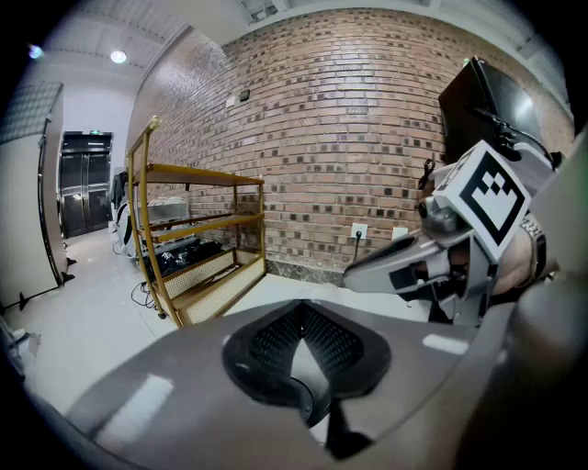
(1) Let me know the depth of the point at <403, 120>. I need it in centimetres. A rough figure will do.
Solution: 54 centimetres
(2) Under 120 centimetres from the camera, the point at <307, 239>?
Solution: yes
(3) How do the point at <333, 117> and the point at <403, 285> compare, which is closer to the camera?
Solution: the point at <403, 285>
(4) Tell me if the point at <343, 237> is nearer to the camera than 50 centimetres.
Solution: no
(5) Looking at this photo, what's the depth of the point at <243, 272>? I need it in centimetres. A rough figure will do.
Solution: 73 centimetres
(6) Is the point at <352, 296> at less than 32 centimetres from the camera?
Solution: no
